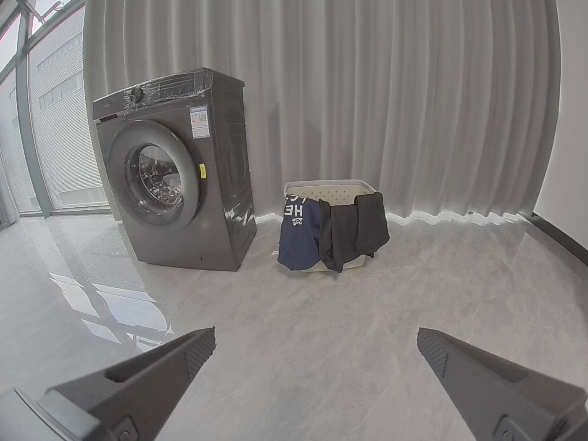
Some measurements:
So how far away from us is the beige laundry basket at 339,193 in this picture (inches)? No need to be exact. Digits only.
42
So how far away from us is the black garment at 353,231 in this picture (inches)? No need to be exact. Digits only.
33
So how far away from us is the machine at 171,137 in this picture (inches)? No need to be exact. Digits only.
26
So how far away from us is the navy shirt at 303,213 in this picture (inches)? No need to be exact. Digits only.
31
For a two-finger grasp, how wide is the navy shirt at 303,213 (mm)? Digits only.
140
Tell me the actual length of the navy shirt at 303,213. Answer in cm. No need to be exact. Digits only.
28
